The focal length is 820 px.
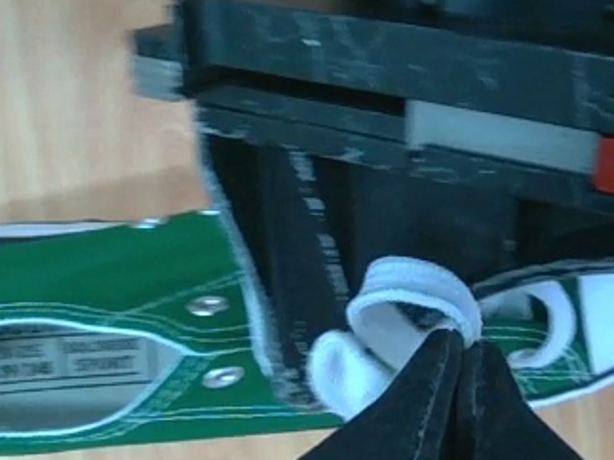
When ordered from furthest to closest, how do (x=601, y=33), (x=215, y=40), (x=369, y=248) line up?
(x=369, y=248) > (x=215, y=40) > (x=601, y=33)

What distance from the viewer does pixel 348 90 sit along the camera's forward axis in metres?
0.134

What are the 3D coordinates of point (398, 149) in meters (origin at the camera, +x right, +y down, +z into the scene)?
(0.015, -0.013, 0.128)

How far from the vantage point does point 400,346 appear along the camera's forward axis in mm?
165

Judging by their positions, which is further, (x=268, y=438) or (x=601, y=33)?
(x=268, y=438)

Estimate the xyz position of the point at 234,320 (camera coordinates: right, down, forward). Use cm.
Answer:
(-1.7, 2.3, 21.6)

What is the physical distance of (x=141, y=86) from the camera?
0.137 metres

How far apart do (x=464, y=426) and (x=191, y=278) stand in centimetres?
13.7

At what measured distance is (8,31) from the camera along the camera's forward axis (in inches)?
10.81

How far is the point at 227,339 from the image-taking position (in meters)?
0.214

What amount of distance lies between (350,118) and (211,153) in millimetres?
40

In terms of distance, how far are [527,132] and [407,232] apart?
0.154 feet

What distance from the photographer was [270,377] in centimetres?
20.3

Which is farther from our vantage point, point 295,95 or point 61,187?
point 61,187

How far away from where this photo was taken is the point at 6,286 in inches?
9.29

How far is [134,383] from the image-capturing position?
0.224 metres

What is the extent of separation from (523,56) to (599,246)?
37 millimetres

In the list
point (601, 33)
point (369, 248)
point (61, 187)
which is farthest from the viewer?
point (61, 187)

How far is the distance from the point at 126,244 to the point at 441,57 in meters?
0.151

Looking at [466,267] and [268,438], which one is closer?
[466,267]

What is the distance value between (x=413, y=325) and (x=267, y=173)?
0.041 meters

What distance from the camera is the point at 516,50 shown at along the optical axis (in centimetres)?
10.5

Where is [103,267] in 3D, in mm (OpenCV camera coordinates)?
(-53, 10, 237)
